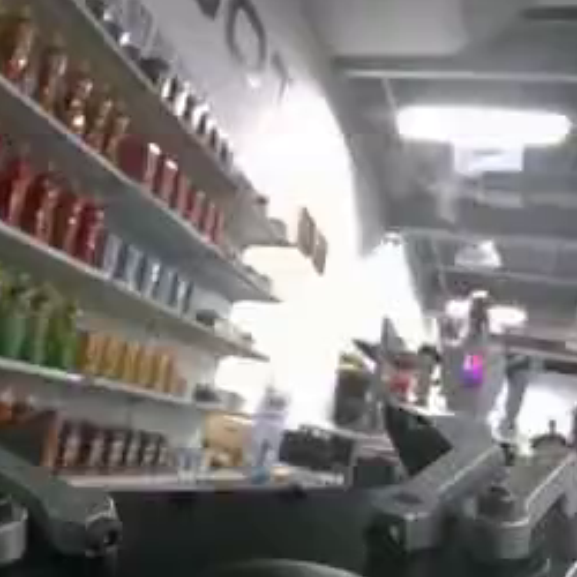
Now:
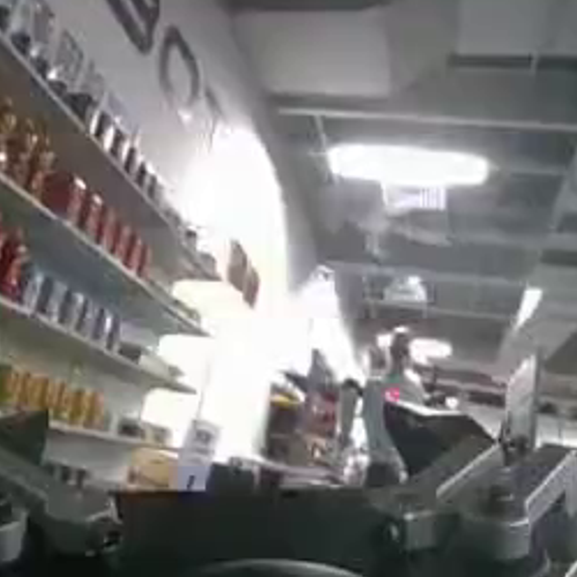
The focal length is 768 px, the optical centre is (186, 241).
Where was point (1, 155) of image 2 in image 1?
[77, 121]
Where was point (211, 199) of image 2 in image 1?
[280, 164]
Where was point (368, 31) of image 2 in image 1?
out of view
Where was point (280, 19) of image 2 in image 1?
out of view
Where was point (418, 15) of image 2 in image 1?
out of view
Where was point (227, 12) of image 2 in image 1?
out of view
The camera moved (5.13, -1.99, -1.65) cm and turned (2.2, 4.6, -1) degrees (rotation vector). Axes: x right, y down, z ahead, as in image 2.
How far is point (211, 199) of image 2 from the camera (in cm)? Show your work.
Same point in image 1: (280, 164)
Lens distortion: small
Without the rotation = (280, 164) rotated by (-2.2, -4.6, 1) degrees = (219, 195)
Parallax in x = 219 − 211 = 8 px, too small to triangulate
Depth by eye ≈ 481.7 cm
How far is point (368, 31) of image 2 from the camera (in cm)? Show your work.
Same point in image 1: out of view, so can't triangulate
Depth by eye ≈ 456.2 cm
